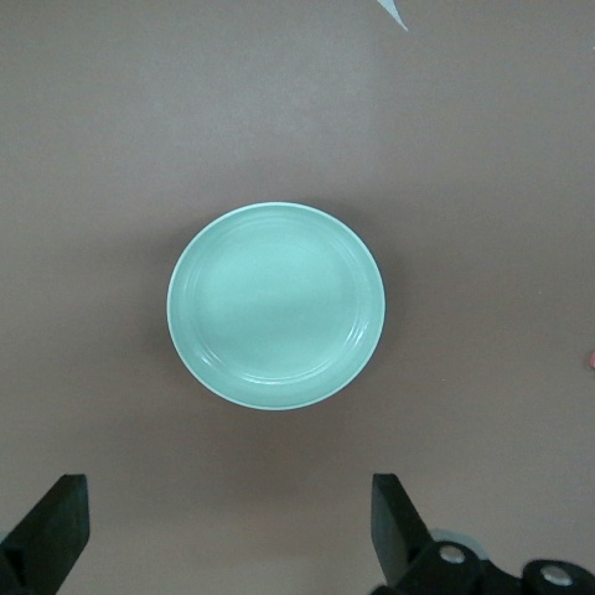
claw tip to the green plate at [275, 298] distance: 0.297 m
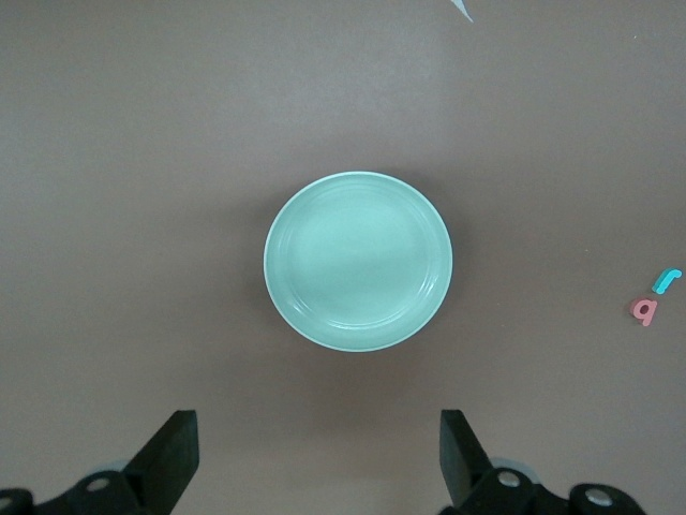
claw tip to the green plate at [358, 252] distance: 0.297 m
